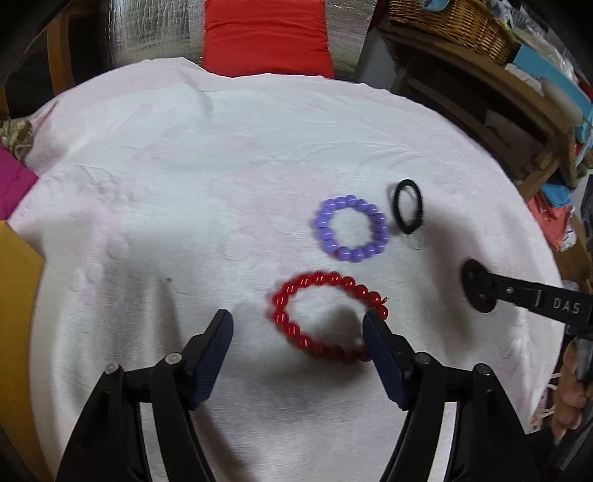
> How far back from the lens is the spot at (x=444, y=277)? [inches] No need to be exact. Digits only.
6
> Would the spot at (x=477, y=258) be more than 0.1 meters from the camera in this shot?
Yes
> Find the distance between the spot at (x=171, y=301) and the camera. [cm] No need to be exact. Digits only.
12
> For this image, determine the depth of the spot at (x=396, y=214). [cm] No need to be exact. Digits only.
17
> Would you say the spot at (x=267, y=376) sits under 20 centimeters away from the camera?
Yes
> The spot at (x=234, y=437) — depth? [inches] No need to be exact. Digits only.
3
